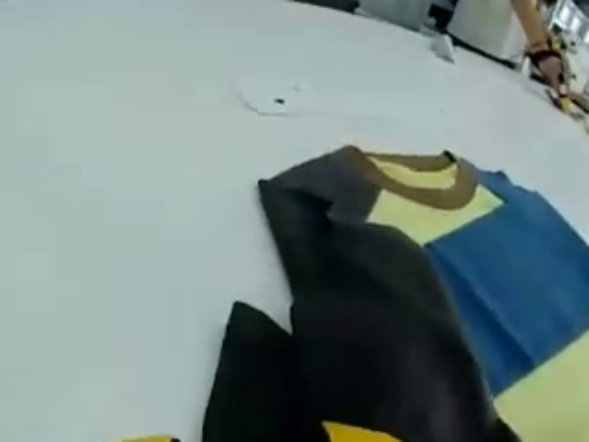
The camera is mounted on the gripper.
Not the pixel distance, the real one: how far is the shirt near [503, 350] from the point at [39, 127]?
a. 22.0 centimetres b. 32.1 centimetres

b

For my depth test, please say which of the point at [39, 127] and the shirt near [503, 350] is the farther object.
a. the shirt near [503, 350] b. the point at [39, 127]

b

How far does the point at [236, 168] lie from the point of view of this shot?
a. 114.9 centimetres b. 251.8 centimetres c. 23.9 centimetres d. 52.4 centimetres

c

Q: distance between the point at [236, 168] and the point at [315, 32]?
a. 13.0 centimetres b. 46.7 centimetres c. 88.5 centimetres d. 24.6 centimetres

b

Can you tell how far the point at [370, 411] is from the camera?
a. 1.2 centimetres b. 5.7 centimetres c. 12.2 centimetres d. 2.7 centimetres

c

Check: the point at [315, 32] nearer than 100 centimetres to camera?
a. No b. Yes

b

Which is further off, the point at [177, 225] or the point at [74, 409]?
a. the point at [177, 225] b. the point at [74, 409]

a

